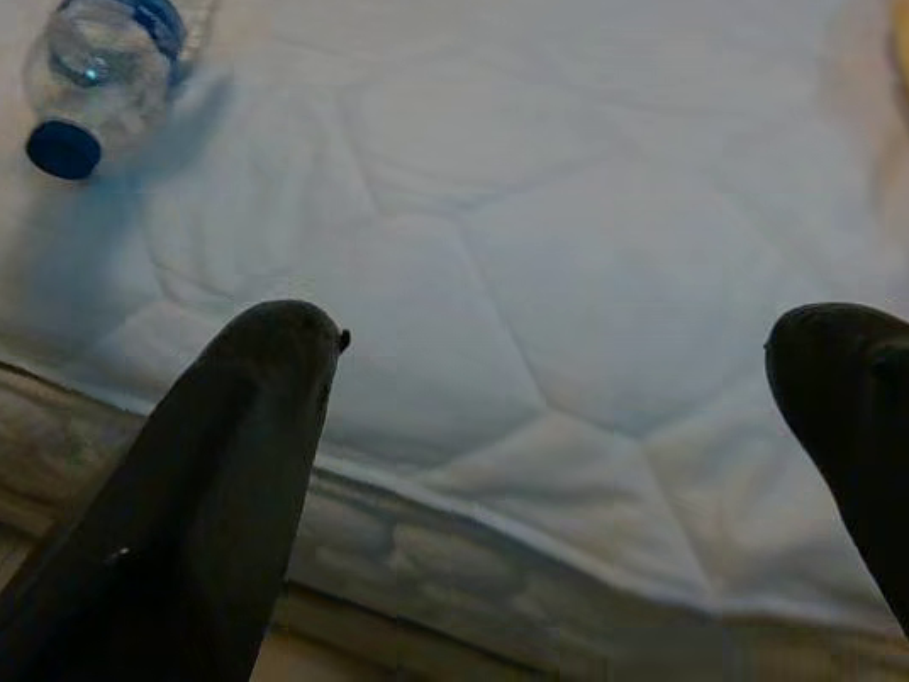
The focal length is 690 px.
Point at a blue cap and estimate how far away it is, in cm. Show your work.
Location: (63, 146)
Opposite edges: (51, 175), (75, 126)
Apparent span = √((75 - 51)² + (175 - 126)²) = 55 px
Physical span ≈ 2.7 cm
Depth = focal length × physical span / apparent span = 690 × 2.7 / 55 = 33.9 cm
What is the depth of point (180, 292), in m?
0.316
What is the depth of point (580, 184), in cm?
29.3
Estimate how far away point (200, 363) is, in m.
0.079
